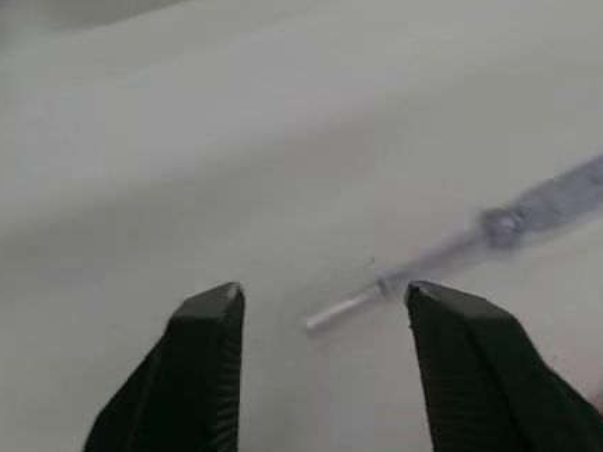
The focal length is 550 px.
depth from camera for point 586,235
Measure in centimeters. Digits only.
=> 16.6
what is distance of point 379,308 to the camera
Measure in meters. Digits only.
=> 0.149
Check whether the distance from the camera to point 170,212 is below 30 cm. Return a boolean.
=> True
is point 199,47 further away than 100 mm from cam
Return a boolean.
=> True
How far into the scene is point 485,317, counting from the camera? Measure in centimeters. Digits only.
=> 7.5
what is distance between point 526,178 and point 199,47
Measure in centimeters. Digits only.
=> 10.7
